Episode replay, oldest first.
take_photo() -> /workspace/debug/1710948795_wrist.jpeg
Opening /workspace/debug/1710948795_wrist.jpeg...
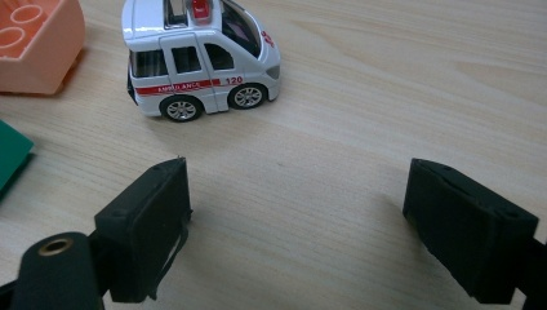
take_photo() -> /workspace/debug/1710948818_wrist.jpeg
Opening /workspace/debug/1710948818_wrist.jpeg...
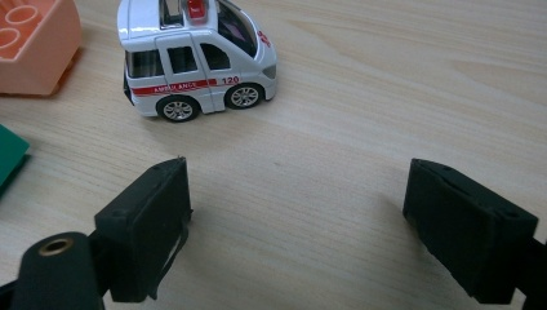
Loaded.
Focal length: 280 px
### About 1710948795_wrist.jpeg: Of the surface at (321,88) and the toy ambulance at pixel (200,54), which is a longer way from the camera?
the surface at (321,88)

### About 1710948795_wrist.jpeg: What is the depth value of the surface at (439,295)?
89 mm

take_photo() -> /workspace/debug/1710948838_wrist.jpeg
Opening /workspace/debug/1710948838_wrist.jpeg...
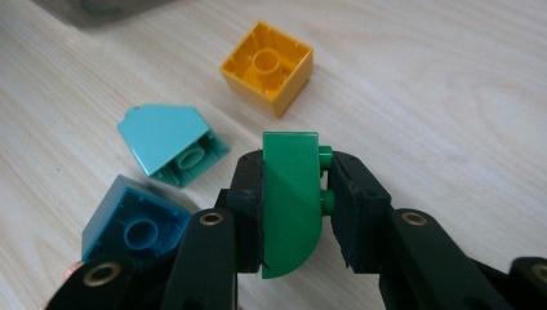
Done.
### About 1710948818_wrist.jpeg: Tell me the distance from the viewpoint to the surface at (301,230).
100 mm

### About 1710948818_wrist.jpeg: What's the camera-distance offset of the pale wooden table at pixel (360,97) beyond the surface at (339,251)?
34 mm

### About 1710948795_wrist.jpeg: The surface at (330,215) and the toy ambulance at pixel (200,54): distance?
75 mm

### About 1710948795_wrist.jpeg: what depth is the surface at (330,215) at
103 mm

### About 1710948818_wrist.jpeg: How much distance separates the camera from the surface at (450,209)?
69 mm

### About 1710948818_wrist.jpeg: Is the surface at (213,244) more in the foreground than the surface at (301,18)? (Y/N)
Y

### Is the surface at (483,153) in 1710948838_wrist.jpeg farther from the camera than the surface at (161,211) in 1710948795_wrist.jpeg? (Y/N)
Y

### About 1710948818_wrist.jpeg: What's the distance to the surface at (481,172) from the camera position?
111 mm

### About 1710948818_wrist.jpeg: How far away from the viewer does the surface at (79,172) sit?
111 mm

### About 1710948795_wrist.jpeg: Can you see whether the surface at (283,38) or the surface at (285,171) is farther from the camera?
the surface at (283,38)

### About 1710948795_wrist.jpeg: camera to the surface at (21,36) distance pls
118 mm

